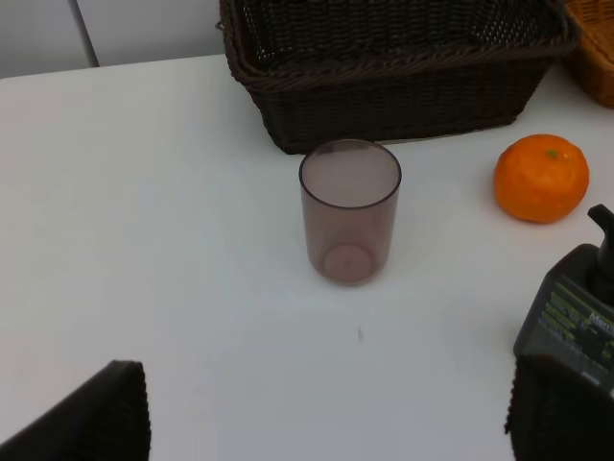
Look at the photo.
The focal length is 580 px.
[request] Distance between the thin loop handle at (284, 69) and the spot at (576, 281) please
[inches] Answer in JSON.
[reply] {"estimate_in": null}
[request] Can the camera see the dark basket right now? Answer in JSON.
[reply] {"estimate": true}
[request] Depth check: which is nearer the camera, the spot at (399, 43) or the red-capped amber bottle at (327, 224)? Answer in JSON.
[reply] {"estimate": null}
[request] How far from the camera would you say the spot at (218, 210) is? [inches] Answer in JSON.
[reply] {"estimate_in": 20.2}
